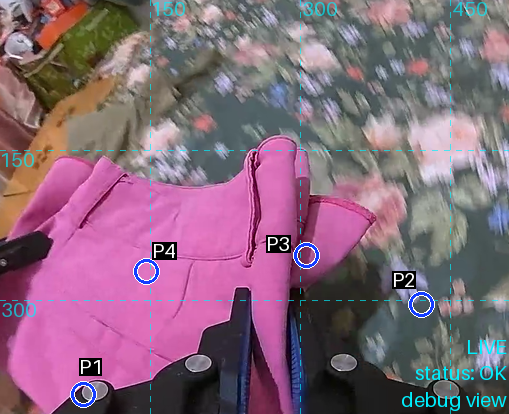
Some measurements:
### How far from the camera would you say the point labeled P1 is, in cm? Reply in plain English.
Looks like 6.0 cm.

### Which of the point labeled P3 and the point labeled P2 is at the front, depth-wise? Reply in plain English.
The point labeled P3 is nearer.

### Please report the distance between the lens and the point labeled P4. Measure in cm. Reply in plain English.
16.4 cm.

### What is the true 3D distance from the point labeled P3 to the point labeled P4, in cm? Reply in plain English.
About 8.7 cm, straight-line.

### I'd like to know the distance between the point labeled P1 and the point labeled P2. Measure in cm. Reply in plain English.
My estimate is 15.8 cm.

